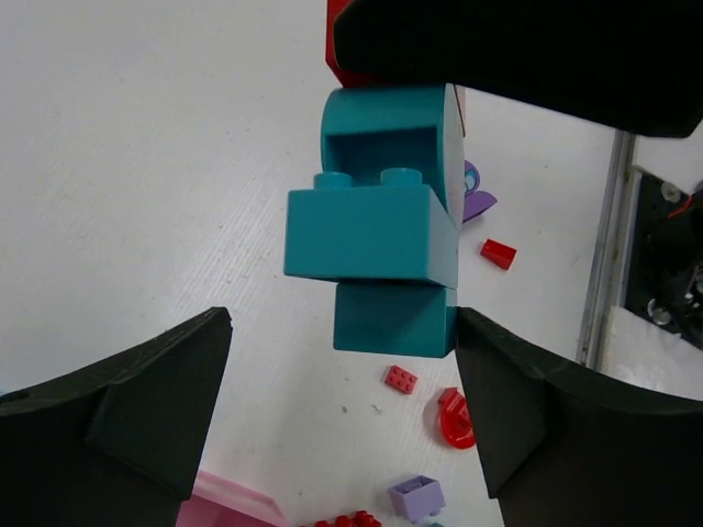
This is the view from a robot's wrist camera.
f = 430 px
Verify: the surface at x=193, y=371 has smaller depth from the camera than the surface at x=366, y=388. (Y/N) Y
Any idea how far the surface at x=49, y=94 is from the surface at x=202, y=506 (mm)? 357
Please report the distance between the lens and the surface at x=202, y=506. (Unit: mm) 303
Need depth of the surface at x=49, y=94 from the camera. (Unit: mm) 363
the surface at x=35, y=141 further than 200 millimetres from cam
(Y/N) Y
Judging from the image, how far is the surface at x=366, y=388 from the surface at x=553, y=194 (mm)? 316
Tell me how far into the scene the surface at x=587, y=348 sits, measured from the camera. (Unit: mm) 446
